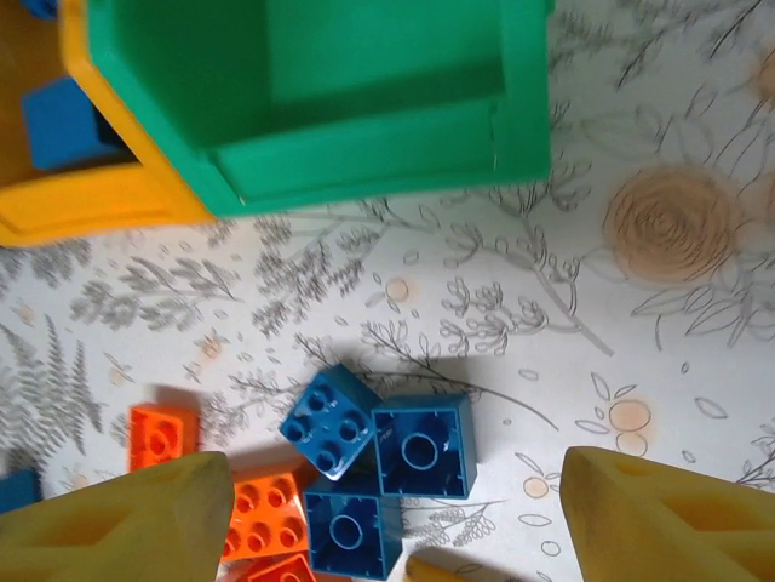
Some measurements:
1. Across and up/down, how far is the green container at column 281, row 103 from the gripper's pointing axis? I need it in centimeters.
4.6 to the left, 5.9 up
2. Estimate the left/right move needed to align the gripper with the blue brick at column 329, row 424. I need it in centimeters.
2.4 to the left
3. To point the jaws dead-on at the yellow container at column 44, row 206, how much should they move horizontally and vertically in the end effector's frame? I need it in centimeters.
14.4 to the left, 2.1 up
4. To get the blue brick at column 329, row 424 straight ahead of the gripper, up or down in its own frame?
down
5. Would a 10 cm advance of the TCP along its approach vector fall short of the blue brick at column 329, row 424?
No.
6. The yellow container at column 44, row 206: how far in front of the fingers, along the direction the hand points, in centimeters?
12.2
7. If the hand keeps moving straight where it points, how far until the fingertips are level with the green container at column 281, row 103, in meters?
0.142
